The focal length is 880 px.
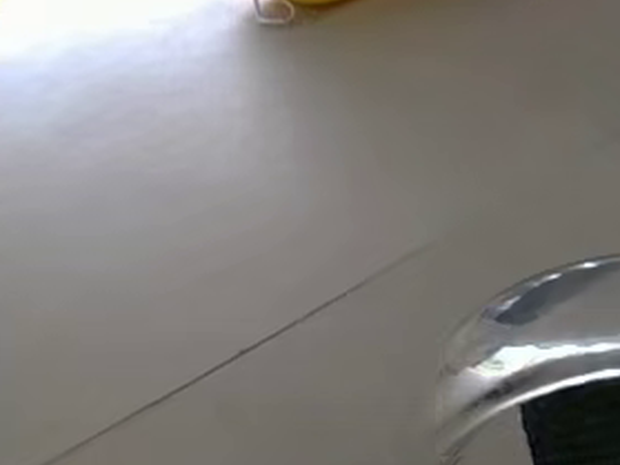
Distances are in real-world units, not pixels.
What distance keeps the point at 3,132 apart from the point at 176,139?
3.73 inches

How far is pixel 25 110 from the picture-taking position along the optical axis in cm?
39.4

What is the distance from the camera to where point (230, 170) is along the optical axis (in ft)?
0.99

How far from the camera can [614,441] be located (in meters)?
0.08

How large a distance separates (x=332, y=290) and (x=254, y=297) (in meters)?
0.02

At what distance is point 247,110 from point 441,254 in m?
0.13

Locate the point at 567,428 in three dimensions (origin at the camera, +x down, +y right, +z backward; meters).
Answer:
(0.020, 0.026, -0.093)

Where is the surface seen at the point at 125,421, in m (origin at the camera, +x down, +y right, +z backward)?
(0.044, -0.043, -0.202)

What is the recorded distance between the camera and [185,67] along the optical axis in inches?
15.52

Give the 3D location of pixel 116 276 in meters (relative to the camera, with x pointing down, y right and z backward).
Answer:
(0.013, -0.057, -0.258)

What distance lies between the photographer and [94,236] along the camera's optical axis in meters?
0.28

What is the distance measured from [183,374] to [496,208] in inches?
3.92

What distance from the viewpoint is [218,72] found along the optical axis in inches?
15.02

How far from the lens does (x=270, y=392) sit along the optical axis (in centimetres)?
20.3

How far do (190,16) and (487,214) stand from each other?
0.26 metres

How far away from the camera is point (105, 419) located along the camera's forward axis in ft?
0.66

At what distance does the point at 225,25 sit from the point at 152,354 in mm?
246

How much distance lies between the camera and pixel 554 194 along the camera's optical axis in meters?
0.25
